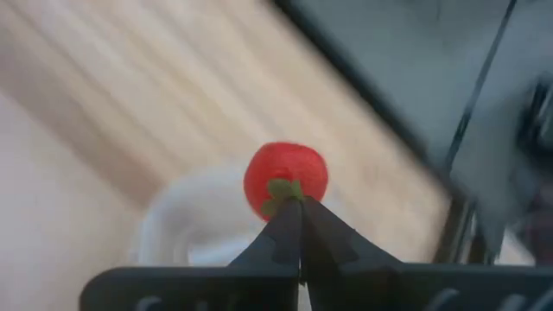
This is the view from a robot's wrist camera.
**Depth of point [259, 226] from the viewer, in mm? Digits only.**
262

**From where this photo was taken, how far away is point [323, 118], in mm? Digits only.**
334

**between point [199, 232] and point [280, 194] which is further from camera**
point [199, 232]

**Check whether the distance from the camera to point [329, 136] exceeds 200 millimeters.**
Yes

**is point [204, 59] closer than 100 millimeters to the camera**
No

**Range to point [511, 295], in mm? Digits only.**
36

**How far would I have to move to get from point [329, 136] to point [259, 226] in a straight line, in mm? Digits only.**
137

